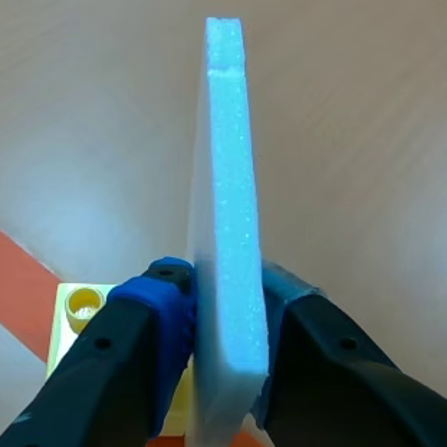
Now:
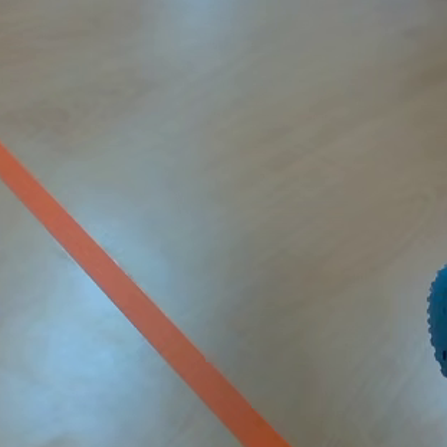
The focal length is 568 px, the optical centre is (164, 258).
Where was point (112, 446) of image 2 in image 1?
out of view
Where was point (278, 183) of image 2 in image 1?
[340, 35]
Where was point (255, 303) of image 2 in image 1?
[366, 310]
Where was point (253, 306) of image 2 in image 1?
[364, 318]
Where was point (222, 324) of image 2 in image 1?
hidden
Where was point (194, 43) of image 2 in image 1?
out of view
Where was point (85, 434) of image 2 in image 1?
out of view
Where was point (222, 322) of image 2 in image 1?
hidden
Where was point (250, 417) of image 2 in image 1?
out of view
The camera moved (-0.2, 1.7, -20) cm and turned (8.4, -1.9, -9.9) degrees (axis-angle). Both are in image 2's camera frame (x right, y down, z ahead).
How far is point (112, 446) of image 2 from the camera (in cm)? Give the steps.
Match in image 1: out of view, so can't triangulate
Estimated depth ≈ 28.3 cm
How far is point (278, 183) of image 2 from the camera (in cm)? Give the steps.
Match in image 1: (340, 35)
Lens distortion: small
Without the rotation = (340, 35) rotated by (-8.4, 1.9, 9.9) degrees = (381, 158)
Disparity in x = 381 − 278 = 103 px
Pixels from centre = 381 − 164 = 217 px
Depth = (focal length × move right − pixels from centre × move ahead) ÷ disparity = (568 × (-0.2) − 217 × (-20)) ÷ 103 = (-113.6 − (-4340)) ÷ 103 = 4226.4 ÷ 103 = 41.0 cm
